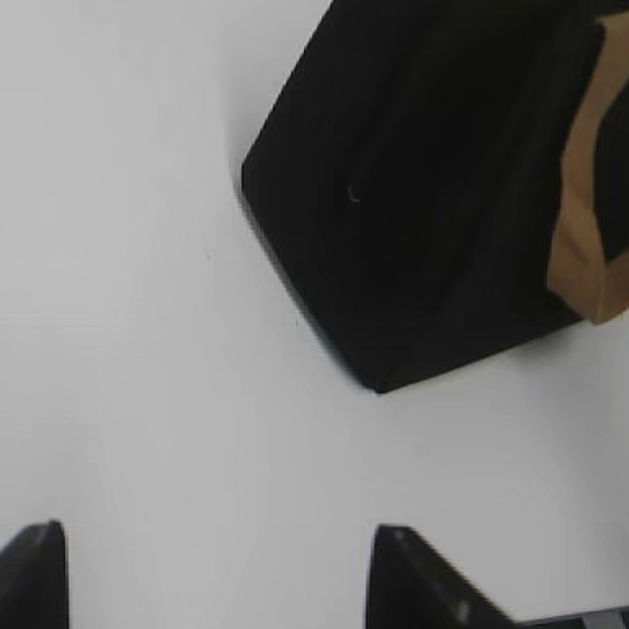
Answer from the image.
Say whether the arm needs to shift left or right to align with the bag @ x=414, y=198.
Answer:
Right, no doubt.
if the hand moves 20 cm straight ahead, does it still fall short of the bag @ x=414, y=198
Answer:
yes
